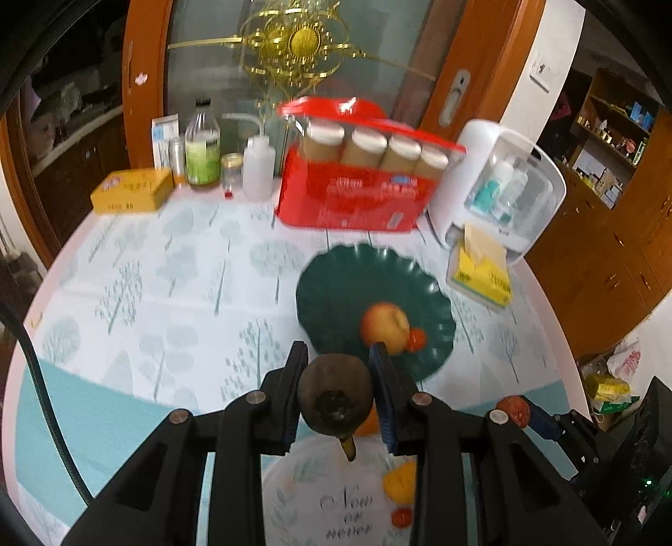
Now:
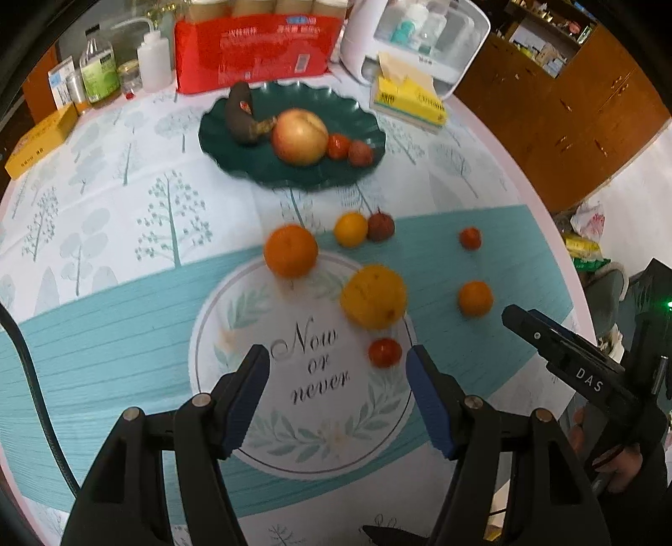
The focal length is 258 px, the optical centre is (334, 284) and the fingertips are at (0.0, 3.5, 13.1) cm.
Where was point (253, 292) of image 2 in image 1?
[318, 459]
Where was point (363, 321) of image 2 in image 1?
[396, 498]
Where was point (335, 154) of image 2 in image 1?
[411, 349]
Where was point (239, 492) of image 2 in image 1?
out of view
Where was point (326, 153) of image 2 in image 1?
[405, 349]
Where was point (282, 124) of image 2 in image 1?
[374, 318]
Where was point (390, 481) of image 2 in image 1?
out of view
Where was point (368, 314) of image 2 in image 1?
[401, 497]
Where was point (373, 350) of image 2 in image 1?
[395, 515]
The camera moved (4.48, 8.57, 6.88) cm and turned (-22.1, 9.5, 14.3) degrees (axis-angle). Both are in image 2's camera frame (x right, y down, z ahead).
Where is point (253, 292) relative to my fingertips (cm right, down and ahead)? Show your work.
In image 1: (318, 459)
Lens distortion: too large to triangulate
Depth ≈ 21.6 cm
Right of the camera ≈ -7.0 cm
Down from the camera ≈ 0.7 cm
From the fingertips = (right, down, depth) - fingertips = (-7.0, 0.7, 21.6) - (0.0, 3.5, 13.1) = (-7.0, -2.8, 8.5) cm
Is that point where the fingertips would close? no
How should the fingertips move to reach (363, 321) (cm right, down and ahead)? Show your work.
In image 1: (396, 498)
Lens distortion: too large to triangulate
Depth ≈ 19.9 cm
Right of the camera = (x - centre x) × depth / focal length = (363 - 334) × 19.9 / 258 = 2.2 cm
Down from the camera = (y - centre y) × depth / focal length = (321 - 284) × 19.9 / 258 = 2.9 cm
From the fingertips = (right, down, depth) - fingertips = (2.2, 2.9, 19.9) - (0.0, 3.5, 13.1) = (2.2, -0.6, 6.8) cm
Is that point where the fingertips would close? no
